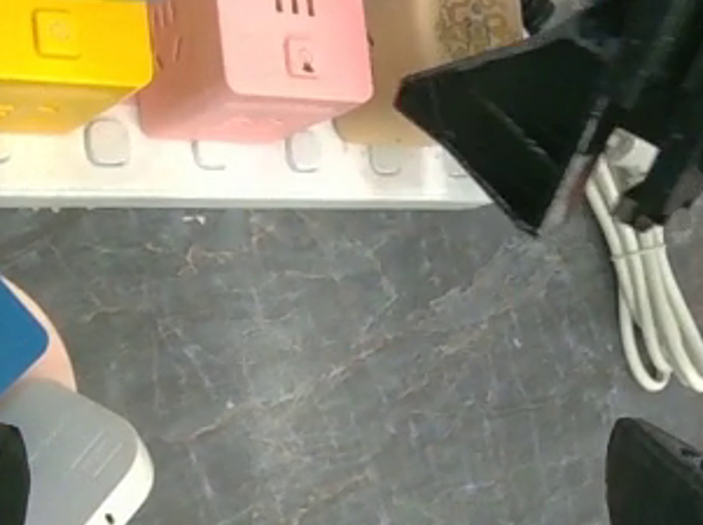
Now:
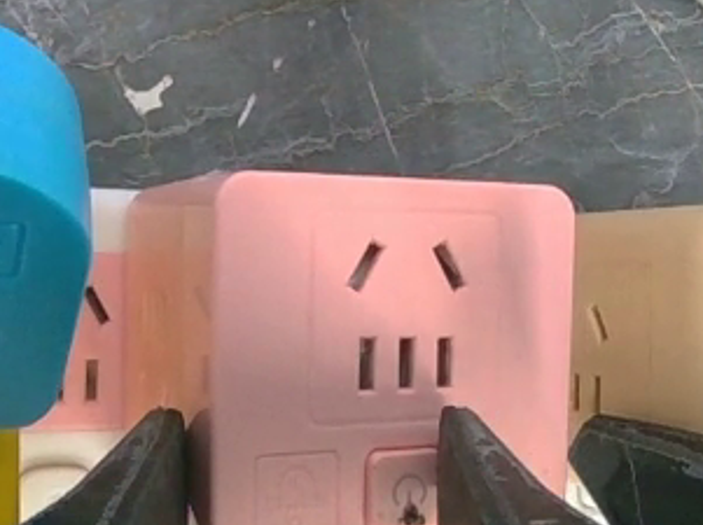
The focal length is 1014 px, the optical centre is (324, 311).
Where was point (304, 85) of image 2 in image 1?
hidden
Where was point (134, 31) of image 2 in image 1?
hidden
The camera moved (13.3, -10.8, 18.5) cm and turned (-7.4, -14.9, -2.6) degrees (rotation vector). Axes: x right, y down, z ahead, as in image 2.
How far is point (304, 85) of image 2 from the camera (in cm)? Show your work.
In image 1: hidden, so can't triangulate
Depth: about 23.4 cm
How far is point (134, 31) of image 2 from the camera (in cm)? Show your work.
In image 1: hidden, so can't triangulate
Depth: about 21.9 cm
